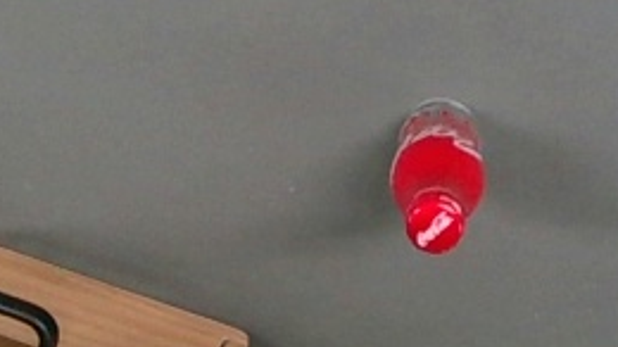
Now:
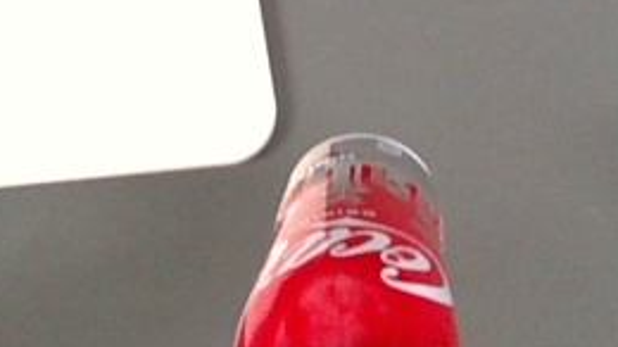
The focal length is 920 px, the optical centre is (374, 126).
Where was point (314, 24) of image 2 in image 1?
out of view
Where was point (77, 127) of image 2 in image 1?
out of view
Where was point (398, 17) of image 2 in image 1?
out of view
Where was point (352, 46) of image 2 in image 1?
out of view
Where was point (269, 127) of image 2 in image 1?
out of view
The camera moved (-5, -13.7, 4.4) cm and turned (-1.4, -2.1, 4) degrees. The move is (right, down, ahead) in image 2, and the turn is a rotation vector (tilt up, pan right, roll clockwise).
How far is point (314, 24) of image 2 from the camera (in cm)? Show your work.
Same point in image 1: out of view, so can't triangulate
Depth ≈ 52.8 cm
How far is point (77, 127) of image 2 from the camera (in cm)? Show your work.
Same point in image 1: out of view, so can't triangulate
Depth ≈ 55.3 cm
